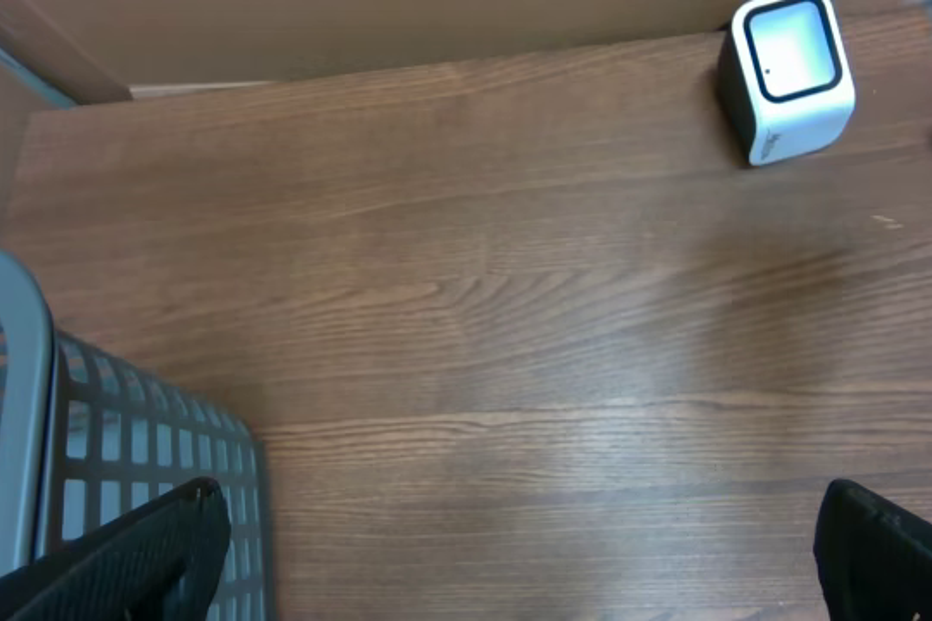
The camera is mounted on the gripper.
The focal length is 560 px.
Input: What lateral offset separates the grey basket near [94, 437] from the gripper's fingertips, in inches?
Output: left: 8.2
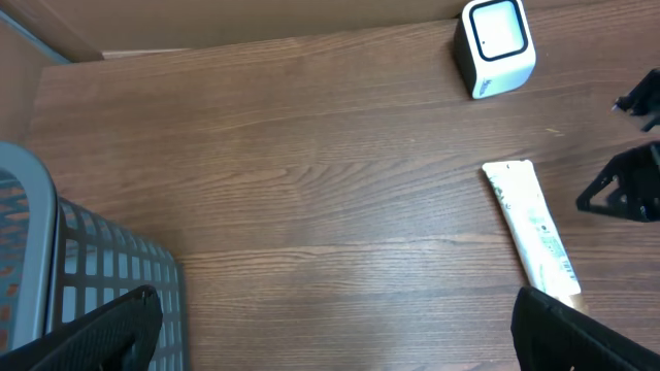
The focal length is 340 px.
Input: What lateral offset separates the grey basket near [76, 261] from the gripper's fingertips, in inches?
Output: left: 8.2
